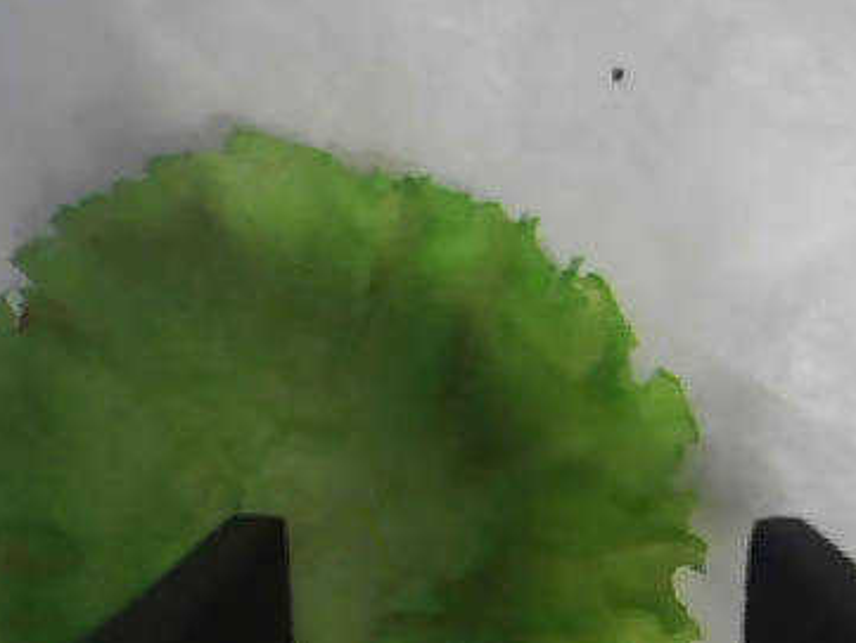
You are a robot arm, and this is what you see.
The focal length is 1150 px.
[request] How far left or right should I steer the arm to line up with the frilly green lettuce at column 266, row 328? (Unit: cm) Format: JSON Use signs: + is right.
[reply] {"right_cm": -3.9}
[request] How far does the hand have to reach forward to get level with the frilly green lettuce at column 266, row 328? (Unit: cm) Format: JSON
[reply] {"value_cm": 5.8}
